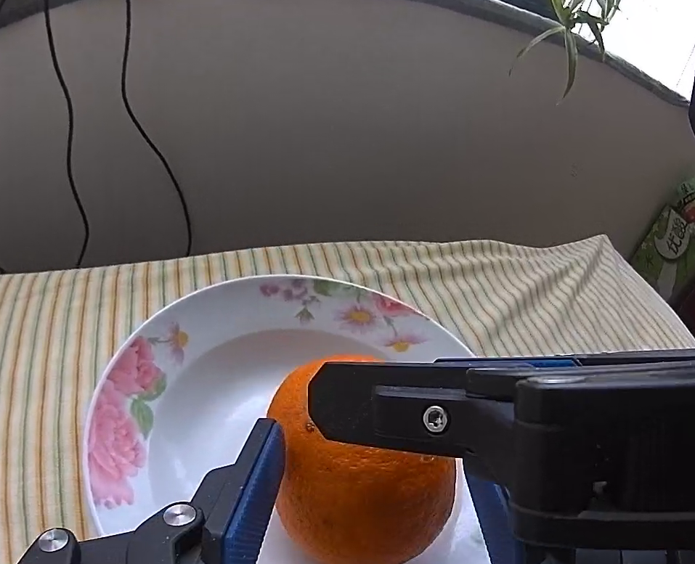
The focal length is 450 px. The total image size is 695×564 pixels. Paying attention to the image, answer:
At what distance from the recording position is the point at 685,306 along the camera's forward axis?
0.649 meters

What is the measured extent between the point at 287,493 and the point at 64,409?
0.127 metres

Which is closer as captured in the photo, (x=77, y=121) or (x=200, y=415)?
(x=200, y=415)

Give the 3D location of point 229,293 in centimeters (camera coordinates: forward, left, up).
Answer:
(20.9, 5.6, -0.5)

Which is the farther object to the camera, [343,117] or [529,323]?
[343,117]

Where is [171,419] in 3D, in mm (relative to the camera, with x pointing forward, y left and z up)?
(169, 74, -56)

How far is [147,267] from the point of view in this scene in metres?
0.252

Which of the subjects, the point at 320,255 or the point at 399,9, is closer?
the point at 320,255

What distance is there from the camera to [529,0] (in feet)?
1.315

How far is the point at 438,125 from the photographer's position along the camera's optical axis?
444 millimetres

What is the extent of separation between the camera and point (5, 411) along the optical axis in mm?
161

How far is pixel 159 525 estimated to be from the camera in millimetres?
71

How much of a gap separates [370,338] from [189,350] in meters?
0.087

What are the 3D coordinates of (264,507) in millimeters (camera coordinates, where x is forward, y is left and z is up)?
(92, 20, -52)

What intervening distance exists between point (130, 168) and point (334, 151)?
19.8 cm

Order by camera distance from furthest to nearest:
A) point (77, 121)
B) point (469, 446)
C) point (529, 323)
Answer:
point (77, 121)
point (529, 323)
point (469, 446)

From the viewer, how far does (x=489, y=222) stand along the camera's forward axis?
56.3 centimetres

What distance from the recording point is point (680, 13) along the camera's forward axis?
1.163m

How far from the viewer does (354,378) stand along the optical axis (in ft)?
0.311

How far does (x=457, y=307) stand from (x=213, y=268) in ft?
0.509

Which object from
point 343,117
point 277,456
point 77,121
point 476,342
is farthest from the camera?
point 343,117

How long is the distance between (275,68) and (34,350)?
0.959 feet
